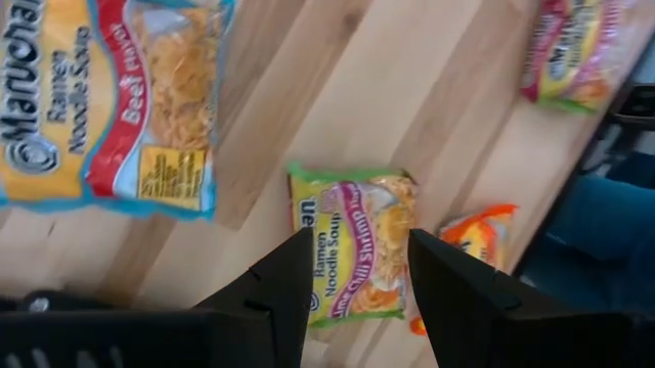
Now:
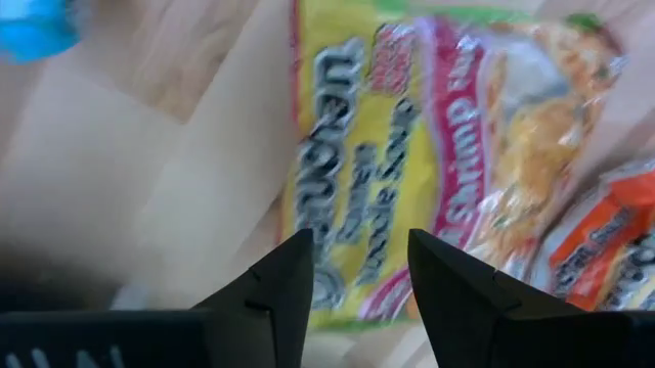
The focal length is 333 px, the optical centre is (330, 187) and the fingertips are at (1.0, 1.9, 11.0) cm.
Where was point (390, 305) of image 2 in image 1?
[343, 307]
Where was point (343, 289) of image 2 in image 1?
[319, 301]
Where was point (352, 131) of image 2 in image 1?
[316, 228]
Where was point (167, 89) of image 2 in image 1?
[231, 217]
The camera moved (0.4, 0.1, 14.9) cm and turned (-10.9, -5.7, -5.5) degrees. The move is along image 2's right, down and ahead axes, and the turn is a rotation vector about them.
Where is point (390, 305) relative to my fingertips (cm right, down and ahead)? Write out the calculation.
Match in image 1: (343, 307)
Lens distortion: small
With the camera's turn undone = (343, 307) rotated by (10.9, 5.7, 5.5) degrees = (367, 242)
Disparity in y = 242 − 305 = -63 px
Pixels from centre = 242 − 187 = 55 px
Depth = (focal length × move down − pixels from centre × move ahead) ÷ disparity = (333 × 0.1 − 55 × 14.9) ÷ (-63) = (33.3 − 819.5) ÷ (-63) = -786.2 ÷ (-63) = 12.5 cm
Right of the camera = (x − centre x) × depth ÷ focal length = (390 − 330) × 12.5 ÷ 333 = 2.3 cm
Down from the camera = (y − centre y) × depth ÷ focal length = (305 − 187) × 12.5 ÷ 333 = 4.4 cm
Offset = (right, down, depth) − fingertips = (2.3, 4.4, 12.5) − (1.0, 1.9, 11.0) = (1.3, 2.5, 1.5) cm
Between the fingers? no
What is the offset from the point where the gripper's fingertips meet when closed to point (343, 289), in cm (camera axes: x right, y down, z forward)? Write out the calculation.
Match in image 1: (319, 301)
Lens distortion: small
With the camera's turn undone = (319, 301) rotated by (10.9, 5.7, 5.5) degrees = (345, 234)
Disparity in y = 234 − 289 = -55 px
Pixels from centre = 234 − 187 = 47 px
Depth = (focal length × move down − pixels from centre × move ahead) ÷ disparity = (333 × 0.1 − 47 × 14.9) ÷ (-55) = (33.3 − 700.3) ÷ (-55) = -667 ÷ (-55) = 12.1 cm
Right of the camera = (x − centre x) × depth ÷ focal length = (343 − 330) × 12.1 ÷ 333 = 0.5 cm
Down from the camera = (y − centre y) × depth ÷ focal length = (289 − 187) × 12.1 ÷ 333 = 3.7 cm
Offset = (right, down, depth) − fingertips = (0.5, 3.7, 12.1) − (1.0, 1.9, 11.0) = (-0.5, 1.8, 1.1) cm
Between the fingers? no
